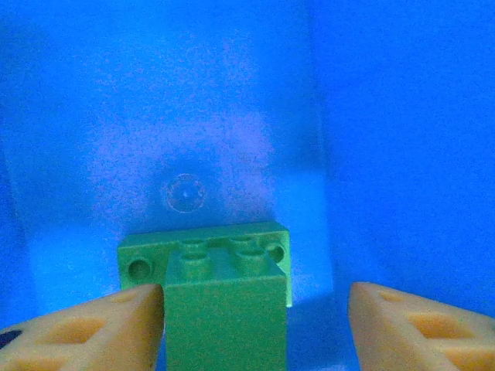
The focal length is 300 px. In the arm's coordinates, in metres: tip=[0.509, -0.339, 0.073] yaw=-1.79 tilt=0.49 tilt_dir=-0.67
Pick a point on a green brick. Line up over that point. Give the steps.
Green brick: pixel (224, 297)
Going straight down, the gripper lands at: (255, 300)
Offset right in the picture ≈ -0.012 m
Offset up in the picture ≈ 0.008 m
Picture right, in the arm's axes = (cos(yaw), sin(yaw)) = (cos(-1.79), sin(-1.79)) = (-0.217, -0.976)
Picture up, in the arm's axes = (-sin(yaw), cos(yaw)) = (0.976, -0.217)
Move = offset right * picture right + offset up * picture up = -0.012 * (-0.217, -0.976) + 0.008 * (0.976, -0.217) = (0.010, 0.010) m
Target = tip + move = (0.509, -0.339) + (0.010, 0.010) = (0.519, -0.329) m
Length of the move = sqrt(0.010^2 + 0.010^2) = 0.014 m
Lined up to begin with (within 0.02 m)? 0.014 < 0.02, so yes
